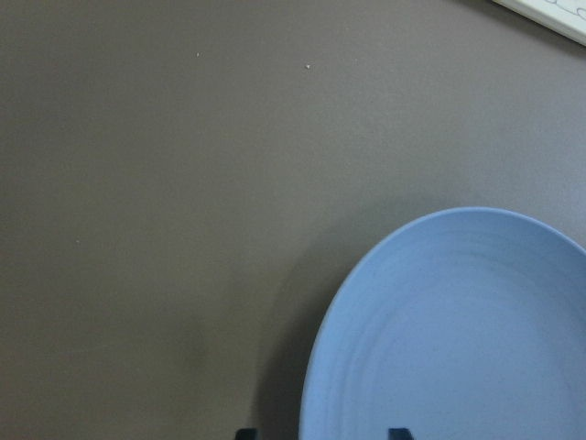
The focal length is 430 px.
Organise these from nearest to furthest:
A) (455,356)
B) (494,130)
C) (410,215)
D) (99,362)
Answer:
(99,362)
(455,356)
(410,215)
(494,130)

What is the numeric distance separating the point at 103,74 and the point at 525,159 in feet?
0.89

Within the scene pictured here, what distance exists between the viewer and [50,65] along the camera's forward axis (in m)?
0.21

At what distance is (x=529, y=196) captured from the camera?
286mm

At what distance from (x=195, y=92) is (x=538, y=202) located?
233mm

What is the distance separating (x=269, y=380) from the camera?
0.662 ft

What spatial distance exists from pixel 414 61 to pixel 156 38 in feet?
0.55

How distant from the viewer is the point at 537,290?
0.838 feet

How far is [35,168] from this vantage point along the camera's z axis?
0.647 feet

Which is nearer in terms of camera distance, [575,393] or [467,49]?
[575,393]

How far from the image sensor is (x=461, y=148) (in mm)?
280

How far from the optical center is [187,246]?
20.8 cm

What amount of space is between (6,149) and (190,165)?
0.08 meters

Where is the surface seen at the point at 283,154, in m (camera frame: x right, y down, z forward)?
(-0.006, -0.038, 0.239)

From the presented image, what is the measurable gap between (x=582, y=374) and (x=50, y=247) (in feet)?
0.98

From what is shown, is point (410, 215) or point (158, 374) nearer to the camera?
point (158, 374)

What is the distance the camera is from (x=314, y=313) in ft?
0.71

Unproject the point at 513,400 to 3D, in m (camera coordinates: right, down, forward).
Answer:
(0.122, 0.098, 0.235)

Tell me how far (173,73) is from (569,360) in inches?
11.14

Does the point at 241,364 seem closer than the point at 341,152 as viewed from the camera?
Yes

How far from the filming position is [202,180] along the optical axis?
22.0cm

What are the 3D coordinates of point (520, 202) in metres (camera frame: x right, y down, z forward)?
(0.151, -0.014, 0.282)

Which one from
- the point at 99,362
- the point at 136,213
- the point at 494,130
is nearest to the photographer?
the point at 99,362
